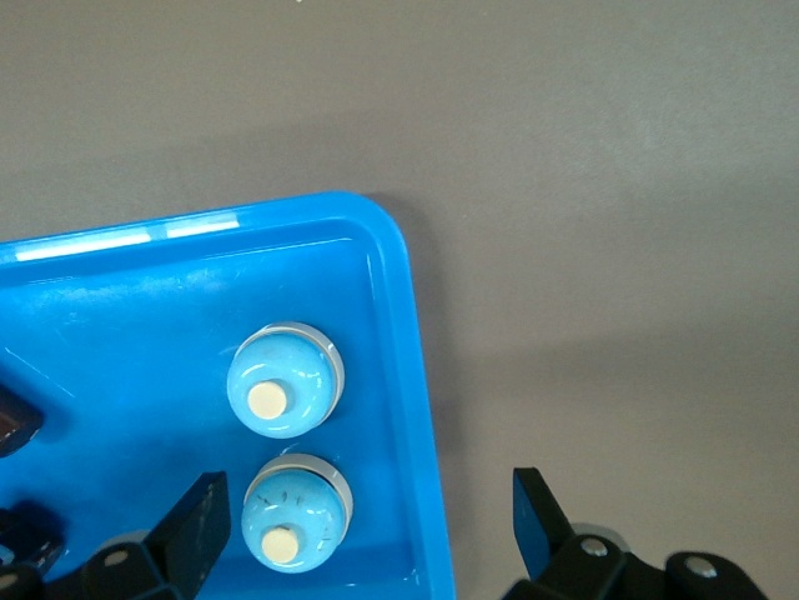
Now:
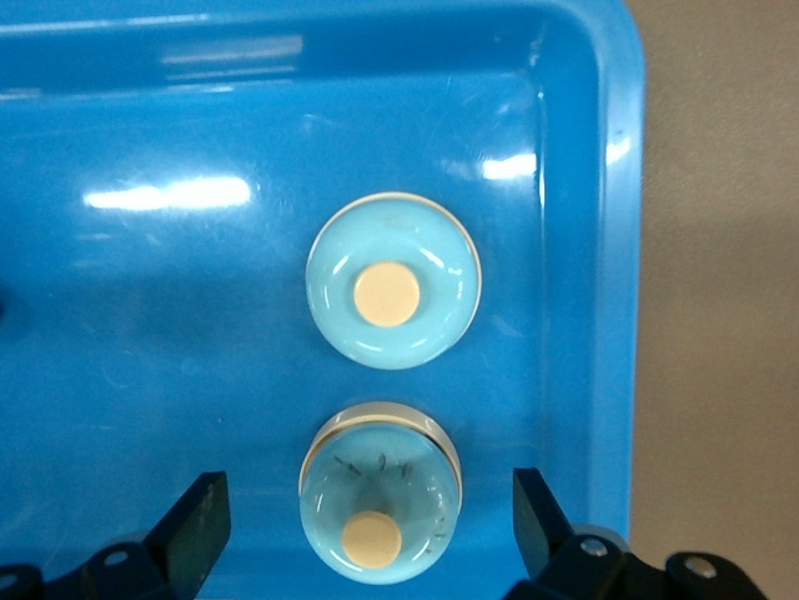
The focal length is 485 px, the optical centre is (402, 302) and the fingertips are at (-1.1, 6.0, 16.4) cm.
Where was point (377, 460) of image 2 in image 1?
[281, 495]
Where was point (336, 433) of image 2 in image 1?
[261, 477]
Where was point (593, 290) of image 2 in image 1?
[398, 384]
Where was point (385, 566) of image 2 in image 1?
[288, 561]
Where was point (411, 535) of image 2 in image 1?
[303, 541]
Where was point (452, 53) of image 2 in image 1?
[302, 235]
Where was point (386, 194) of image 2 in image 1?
[270, 329]
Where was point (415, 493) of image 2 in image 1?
[305, 514]
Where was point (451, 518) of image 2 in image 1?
[334, 527]
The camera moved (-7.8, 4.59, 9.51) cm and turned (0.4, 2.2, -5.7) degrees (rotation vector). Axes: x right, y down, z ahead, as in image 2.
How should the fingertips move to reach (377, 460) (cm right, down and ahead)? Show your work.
In image 1: (281, 495)
Lens distortion: small
Corrected for the turn = (281, 495) rotated by (-0.4, -2.2, 5.7) degrees = (242, 487)
Parallax in x = 242 - 377 = -135 px
Pixels from centre = 242 - 402 = -160 px
Depth = (focal length · move right - pixels from centre · move ahead) / parallax = (485 · (-7.8) - (-160) · 9.51) / (-135) = (-3783 - (-1521.6)) / (-135) = -2261.4 / (-135) = 16.8 cm
Right of the camera = (x - centre x) · depth / focal length = (377 - 402) · 16.8 / 485 = -0.9 cm
Down from the camera = (y - centre y) · depth / focal length = (460 - 302) · 16.8 / 485 = 5.5 cm
Offset = (right, down, depth) - fingertips = (-0.9, 5.5, 16.8) - (-1.1, 6.0, 16.4) = (0.2, -0.5, 0.4) cm
Between the fingers? yes
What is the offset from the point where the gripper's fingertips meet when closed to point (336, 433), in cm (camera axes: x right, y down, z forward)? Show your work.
In image 1: (261, 477)
Lens distortion: small
Corrected for the turn = (261, 477) rotated by (-0.4, -2.2, 5.7) degrees = (223, 467)
Parallax in x = 223 - 336 = -113 px
Pixels from centre = 223 - 402 = -179 px
Depth = (focal length · move right - pixels from centre · move ahead) / parallax = (485 · (-7.8) - (-179) · 9.51) / (-113) = (-3783 - (-1702.29)) / (-113) = -2080.71 / (-113) = 18.4 cm
Right of the camera = (x - centre x) · depth / focal length = (336 - 402) · 18.4 / 485 = -2.5 cm
Down from the camera = (y - centre y) · depth / focal length = (433 - 302) · 18.4 / 485 = 5.0 cm
Offset = (right, down, depth) - fingertips = (-2.5, 5.0, 18.4) - (-1.1, 6.0, 16.4) = (-1.4, -1.0, 2.0) cm
Between the fingers? no
